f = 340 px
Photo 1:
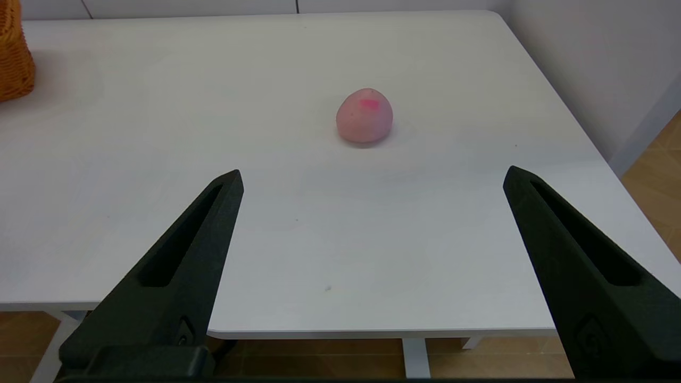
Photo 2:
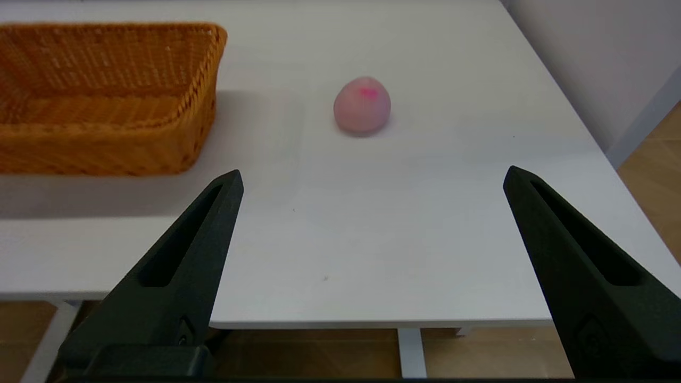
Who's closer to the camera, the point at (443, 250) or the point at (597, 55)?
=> point at (443, 250)
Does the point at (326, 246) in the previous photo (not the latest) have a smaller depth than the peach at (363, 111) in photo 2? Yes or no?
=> Yes
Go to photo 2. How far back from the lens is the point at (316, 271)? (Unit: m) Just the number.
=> 0.277
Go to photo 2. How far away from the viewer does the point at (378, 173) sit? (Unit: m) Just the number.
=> 0.344
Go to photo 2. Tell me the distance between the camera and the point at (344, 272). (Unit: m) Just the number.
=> 0.276
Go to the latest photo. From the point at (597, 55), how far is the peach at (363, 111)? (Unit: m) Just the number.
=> 0.288
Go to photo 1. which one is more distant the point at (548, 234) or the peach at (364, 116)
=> peach at (364, 116)
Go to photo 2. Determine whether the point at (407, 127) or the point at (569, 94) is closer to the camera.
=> point at (407, 127)
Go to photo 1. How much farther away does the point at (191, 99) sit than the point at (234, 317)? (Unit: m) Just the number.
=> 0.200
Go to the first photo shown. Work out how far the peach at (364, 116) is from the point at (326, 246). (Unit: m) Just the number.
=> 0.145
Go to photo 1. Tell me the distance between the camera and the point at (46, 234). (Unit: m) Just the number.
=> 0.313
